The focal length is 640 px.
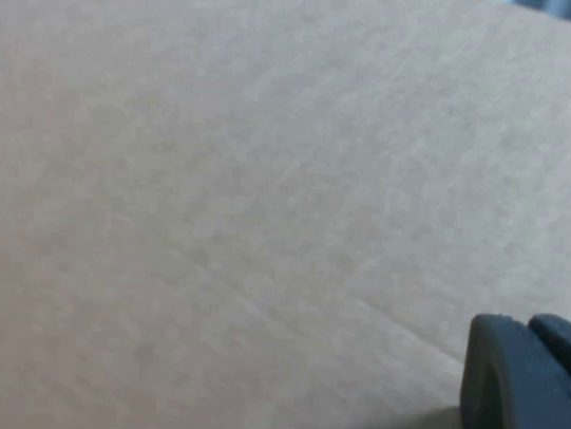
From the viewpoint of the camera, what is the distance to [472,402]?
113mm

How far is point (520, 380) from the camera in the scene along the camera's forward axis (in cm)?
9.0

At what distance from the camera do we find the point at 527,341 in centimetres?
10.3

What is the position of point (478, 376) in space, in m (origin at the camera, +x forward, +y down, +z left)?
(0.109, 0.028, -0.033)

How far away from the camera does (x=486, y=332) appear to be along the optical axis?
108mm

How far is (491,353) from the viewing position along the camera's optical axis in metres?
0.102

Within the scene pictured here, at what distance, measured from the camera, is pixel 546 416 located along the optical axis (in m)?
0.081

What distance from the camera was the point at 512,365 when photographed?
94 mm

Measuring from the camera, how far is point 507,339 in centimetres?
10.3

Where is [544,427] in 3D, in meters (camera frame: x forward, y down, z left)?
(0.079, 0.026, -0.032)

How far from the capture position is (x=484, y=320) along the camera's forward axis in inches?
4.45
